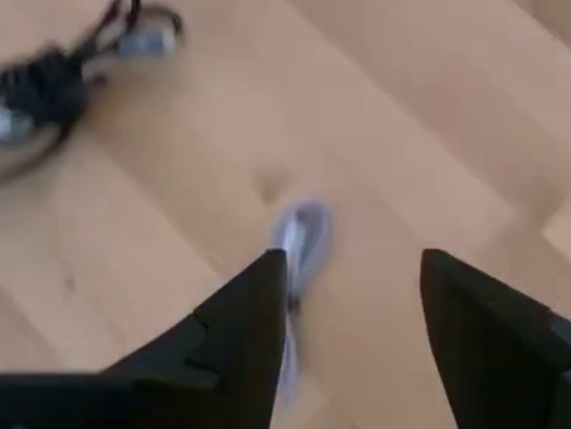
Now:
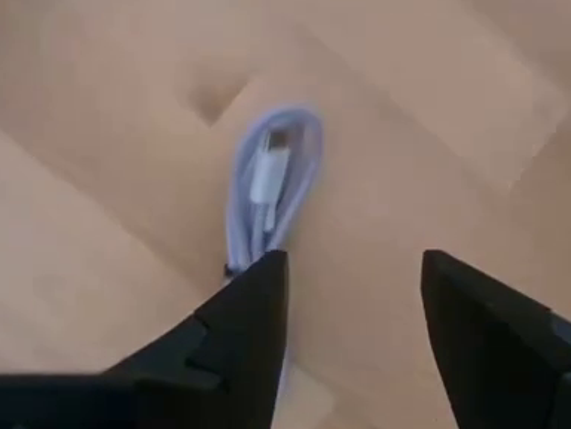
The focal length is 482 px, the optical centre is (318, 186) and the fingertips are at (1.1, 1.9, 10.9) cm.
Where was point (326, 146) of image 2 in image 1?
[336, 230]
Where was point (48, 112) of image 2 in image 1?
[176, 187]
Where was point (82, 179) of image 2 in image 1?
[188, 231]
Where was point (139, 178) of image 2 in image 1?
[220, 233]
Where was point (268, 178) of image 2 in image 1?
[294, 237]
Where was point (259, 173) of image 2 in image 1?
[289, 233]
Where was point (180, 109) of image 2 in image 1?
[249, 191]
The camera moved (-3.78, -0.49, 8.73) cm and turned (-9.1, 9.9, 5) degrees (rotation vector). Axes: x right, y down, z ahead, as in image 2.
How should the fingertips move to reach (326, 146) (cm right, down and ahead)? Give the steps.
In image 1: (336, 230)
Lens distortion: small
With the camera's turn undone = (336, 230) rotated by (9.1, -9.9, -5) degrees = (253, 155)
Disparity in x = 253 - 326 = -73 px
Pixels from centre = 253 - 318 = -65 px
Depth = (focal length · move right - pixels from centre · move ahead) / disparity = (482 · (-3.78) - (-65) · 8.73) / (-73) = (-1821.96 - (-567.45)) / (-73) = -1254.51 / (-73) = 17.2 cm
Right of the camera = (x - centre x) · depth / focal length = (326 - 318) · 17.2 / 482 = 0.3 cm
Down from the camera = (y - centre y) · depth / focal length = (146 - 186) · 17.2 / 482 = -1.4 cm
From the fingertips = (right, down, depth) - fingertips = (0.3, -1.4, 17.2) - (1.1, 1.9, 10.9) = (-0.8, -3.3, 6.3) cm
Is that point where the fingertips would close? no
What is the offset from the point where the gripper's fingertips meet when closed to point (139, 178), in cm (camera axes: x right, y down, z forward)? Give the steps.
In image 1: (220, 233)
Lens distortion: small, but the shift is too small to rely on once the turn is undone
Estimated depth ≈ 17.1 cm
Right of the camera = (x - centre x) · depth / focal length = (139 - 318) · 17.1 / 482 = -6.4 cm
Down from the camera = (y - centre y) · depth / focal length = (178 - 186) · 17.1 / 482 = -0.3 cm
From the fingertips = (right, down, depth) - fingertips = (-6.4, -0.3, 17.1) - (1.1, 1.9, 10.9) = (-7.5, -2.2, 6.2) cm
Is that point where the fingertips would close? no
